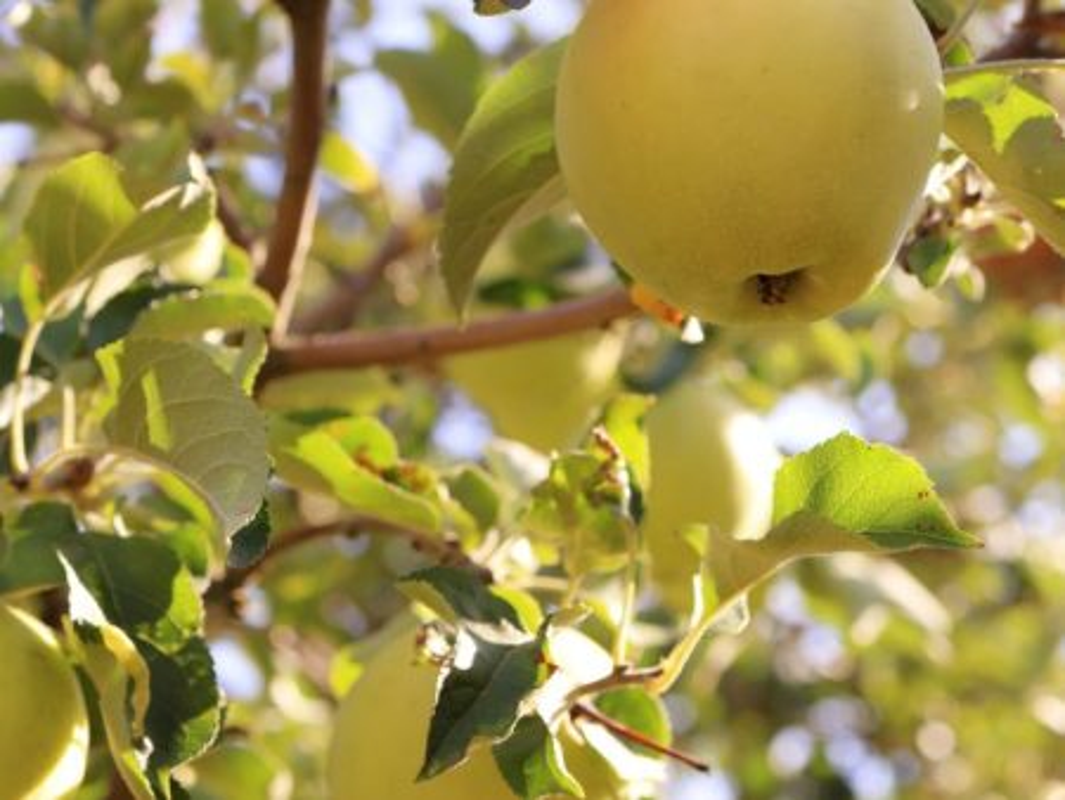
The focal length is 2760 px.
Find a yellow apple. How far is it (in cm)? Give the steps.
Position in the image: (704, 479)
Opposite edges: (675, 607), (720, 389)
Size in the image = sqrt((720 - 675)^2 + (607 - 389)^2) = 223 px
True size ≈ 6.3 cm
Distance from the camera = focal length * true size / size in the image = 2760 * 6.3 / 223 = 78.0 cm
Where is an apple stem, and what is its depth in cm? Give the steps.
Position in the image: (635, 737)
Opposite edges: (571, 708), (708, 770)
Size in the image = sqrt((708 - 571)^2 + (770 - 708)^2) = 150 px
True size ≈ 3.2 cm
Distance from the camera = focal length * true size / size in the image = 2760 * 3.2 / 150 = 58.9 cm
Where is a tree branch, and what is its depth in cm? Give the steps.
Position in the image: (443, 337)
Opposite edges: (268, 365), (633, 308)
Size in the image = sqrt((633 - 268)^2 + (365 - 308)^2) = 369 px
True size ≈ 9.7 cm
Distance from the camera = focal length * true size / size in the image = 2760 * 9.7 / 369 = 72.6 cm
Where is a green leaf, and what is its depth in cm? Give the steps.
Position in the image: (834, 514)
Opposite edges: (704, 559), (931, 484)
Size in the image = sqrt((931 - 704)^2 + (559 - 484)^2) = 239 px
True size ≈ 4.8 cm
Distance from the camera = focal length * true size / size in the image = 2760 * 4.8 / 239 = 55.4 cm
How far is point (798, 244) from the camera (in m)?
0.504
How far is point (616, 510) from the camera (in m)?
0.608
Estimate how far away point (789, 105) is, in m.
0.495
